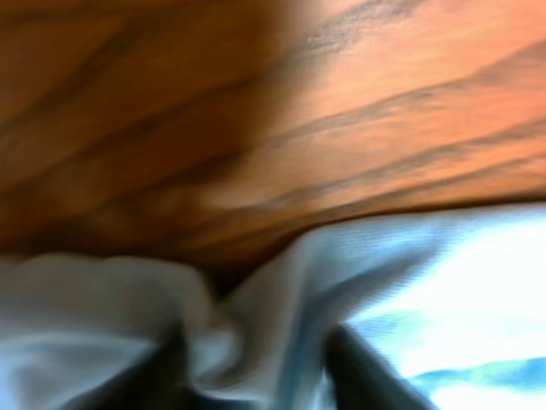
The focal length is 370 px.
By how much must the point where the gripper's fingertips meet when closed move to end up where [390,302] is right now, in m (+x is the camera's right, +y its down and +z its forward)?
(0.033, -0.009, 0.001)

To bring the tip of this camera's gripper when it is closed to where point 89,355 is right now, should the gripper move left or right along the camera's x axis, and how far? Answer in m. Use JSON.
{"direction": "left", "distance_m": 0.045}

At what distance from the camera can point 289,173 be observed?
0.288 feet

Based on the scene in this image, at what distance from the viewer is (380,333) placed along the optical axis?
10.0 cm

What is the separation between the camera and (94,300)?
9.1cm

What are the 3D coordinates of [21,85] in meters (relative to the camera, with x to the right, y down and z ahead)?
(-0.051, -0.024, 0.074)

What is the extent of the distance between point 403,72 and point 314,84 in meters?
0.019

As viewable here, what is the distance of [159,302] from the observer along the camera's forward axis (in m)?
0.092

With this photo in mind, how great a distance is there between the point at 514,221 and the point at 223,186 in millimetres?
74

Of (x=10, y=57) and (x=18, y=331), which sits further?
(x=18, y=331)

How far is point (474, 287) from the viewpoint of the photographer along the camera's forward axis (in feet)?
0.323

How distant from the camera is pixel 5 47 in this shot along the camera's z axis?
7.0 centimetres

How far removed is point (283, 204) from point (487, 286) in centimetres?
5.9

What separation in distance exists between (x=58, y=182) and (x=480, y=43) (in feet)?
0.319

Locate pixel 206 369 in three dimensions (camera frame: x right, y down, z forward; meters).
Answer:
(-0.016, 0.040, 0.089)

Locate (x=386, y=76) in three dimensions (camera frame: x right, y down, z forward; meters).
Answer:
(0.024, -0.027, 0.079)

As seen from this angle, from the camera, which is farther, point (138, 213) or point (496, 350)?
point (496, 350)

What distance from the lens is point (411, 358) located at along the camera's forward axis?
105 millimetres

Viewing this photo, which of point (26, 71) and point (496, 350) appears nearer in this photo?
point (26, 71)

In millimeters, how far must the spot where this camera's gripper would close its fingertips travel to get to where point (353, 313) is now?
24

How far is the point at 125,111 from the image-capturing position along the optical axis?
78 millimetres

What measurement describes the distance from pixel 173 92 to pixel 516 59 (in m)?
0.073

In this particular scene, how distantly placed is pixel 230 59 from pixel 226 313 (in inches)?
2.44

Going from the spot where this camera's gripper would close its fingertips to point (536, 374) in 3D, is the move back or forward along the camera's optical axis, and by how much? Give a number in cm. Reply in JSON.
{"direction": "forward", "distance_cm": 2.2}

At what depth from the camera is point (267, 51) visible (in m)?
0.075
